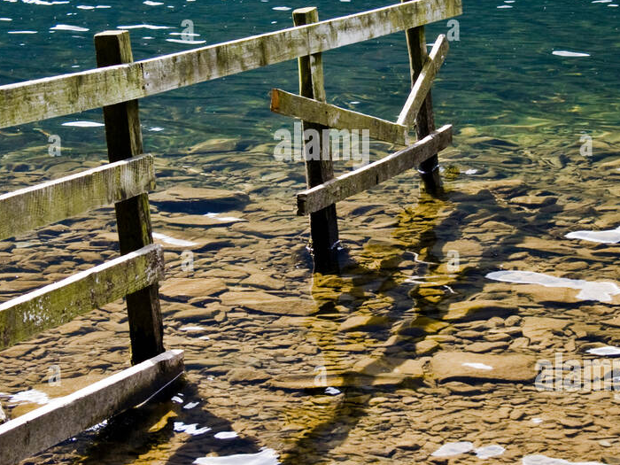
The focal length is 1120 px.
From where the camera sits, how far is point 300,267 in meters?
10.5

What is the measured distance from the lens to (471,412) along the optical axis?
24.1 ft

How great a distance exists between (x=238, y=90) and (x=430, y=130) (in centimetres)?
636

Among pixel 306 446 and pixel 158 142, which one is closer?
pixel 306 446

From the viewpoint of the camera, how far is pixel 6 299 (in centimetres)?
982

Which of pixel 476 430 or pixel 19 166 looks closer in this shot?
pixel 476 430

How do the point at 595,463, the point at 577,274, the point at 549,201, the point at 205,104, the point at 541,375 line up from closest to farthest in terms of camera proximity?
the point at 595,463 → the point at 541,375 → the point at 577,274 → the point at 549,201 → the point at 205,104

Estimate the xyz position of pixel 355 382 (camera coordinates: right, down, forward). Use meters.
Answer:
(0.32, 1.05, 7.92)

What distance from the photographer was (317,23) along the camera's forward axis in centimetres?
1019

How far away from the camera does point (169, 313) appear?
31.1ft

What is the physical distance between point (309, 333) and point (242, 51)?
2303 mm

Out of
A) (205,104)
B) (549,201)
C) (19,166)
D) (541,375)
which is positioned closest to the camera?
(541,375)

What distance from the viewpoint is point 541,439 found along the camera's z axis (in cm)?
691

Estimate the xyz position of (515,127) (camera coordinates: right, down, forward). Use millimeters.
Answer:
(2876, -1478, 15643)

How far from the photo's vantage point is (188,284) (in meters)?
10.1

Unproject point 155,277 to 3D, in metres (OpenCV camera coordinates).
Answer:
(-1.09, 0.32, 7.92)

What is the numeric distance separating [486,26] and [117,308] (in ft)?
50.9

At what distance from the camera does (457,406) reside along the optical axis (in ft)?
24.4

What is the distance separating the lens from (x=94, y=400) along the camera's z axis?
7.14 m

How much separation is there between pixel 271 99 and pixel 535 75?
1052 centimetres

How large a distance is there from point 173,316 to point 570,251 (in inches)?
147

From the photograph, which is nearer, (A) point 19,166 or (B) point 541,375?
(B) point 541,375

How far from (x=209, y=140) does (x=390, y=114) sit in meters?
3.08
